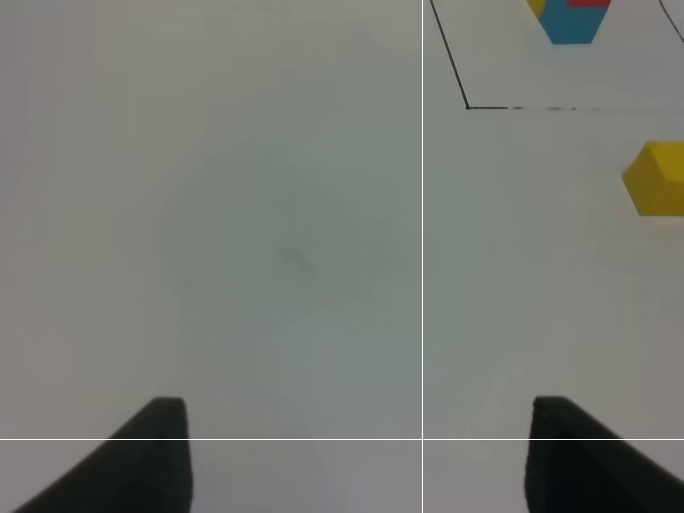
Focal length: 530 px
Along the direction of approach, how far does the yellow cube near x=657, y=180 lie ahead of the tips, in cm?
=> ~26.5 cm
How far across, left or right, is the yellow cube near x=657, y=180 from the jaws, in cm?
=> right 21.3 cm
